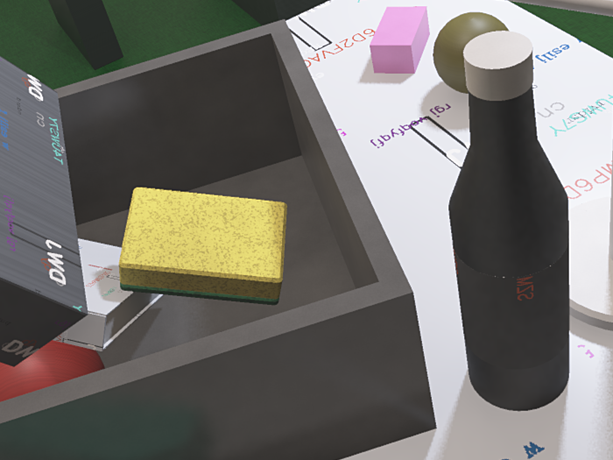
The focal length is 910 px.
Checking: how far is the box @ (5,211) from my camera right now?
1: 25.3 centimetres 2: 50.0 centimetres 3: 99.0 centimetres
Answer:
2
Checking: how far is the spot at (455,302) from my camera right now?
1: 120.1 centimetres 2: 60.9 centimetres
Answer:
2
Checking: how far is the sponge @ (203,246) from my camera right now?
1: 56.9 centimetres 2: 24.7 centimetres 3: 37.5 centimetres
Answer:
1
